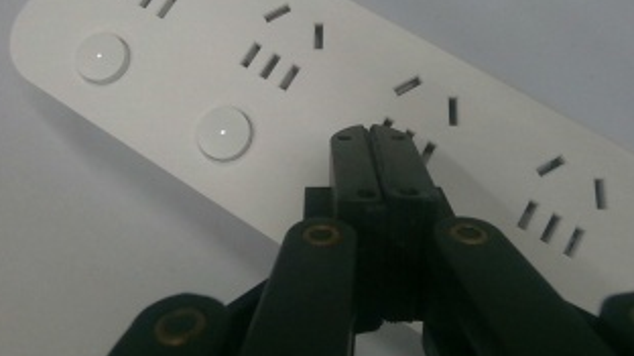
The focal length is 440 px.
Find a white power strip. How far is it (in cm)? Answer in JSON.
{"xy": [206, 53], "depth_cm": 12.1}
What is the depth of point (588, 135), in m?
0.11
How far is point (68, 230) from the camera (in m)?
0.14
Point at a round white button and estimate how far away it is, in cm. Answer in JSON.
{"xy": [102, 51], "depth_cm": 12.2}
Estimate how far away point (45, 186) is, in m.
0.15
